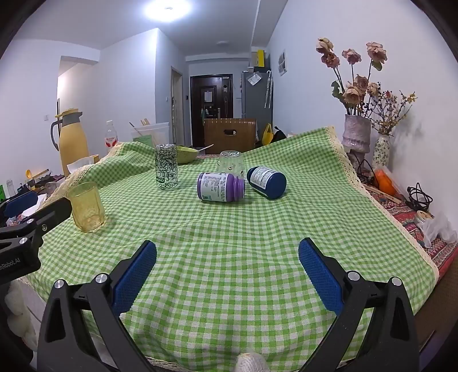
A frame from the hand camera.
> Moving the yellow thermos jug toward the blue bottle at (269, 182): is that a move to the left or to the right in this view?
Right
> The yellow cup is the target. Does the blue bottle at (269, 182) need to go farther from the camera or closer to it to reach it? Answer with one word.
Closer
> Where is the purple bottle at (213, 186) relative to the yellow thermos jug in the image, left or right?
Right
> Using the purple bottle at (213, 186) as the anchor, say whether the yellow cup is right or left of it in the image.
Left
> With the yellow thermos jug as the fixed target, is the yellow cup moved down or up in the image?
Up
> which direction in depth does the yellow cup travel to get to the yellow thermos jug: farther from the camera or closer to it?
Farther
